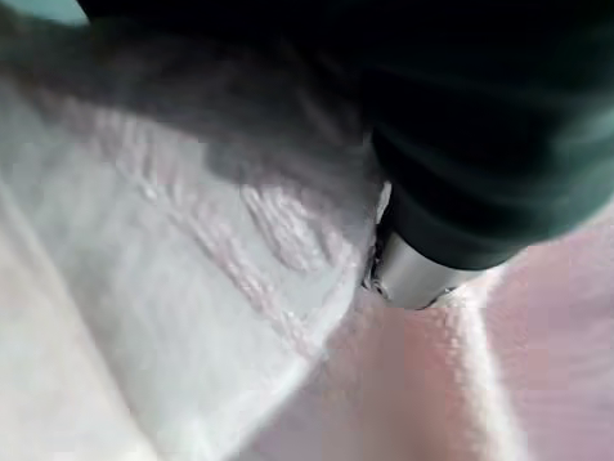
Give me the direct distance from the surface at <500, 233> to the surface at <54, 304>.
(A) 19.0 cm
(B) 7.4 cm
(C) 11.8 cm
(C) 11.8 cm
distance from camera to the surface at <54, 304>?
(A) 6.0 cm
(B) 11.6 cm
(B) 11.6 cm
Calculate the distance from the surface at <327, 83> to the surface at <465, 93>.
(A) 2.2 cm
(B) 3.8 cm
(B) 3.8 cm
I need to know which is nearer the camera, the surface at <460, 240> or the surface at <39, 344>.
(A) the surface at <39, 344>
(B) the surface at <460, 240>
(B) the surface at <460, 240>
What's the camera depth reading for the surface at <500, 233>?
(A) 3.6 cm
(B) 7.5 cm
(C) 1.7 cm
(B) 7.5 cm
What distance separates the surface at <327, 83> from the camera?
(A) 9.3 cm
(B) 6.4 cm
(A) 9.3 cm
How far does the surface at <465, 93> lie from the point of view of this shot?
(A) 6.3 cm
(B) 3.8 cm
(A) 6.3 cm
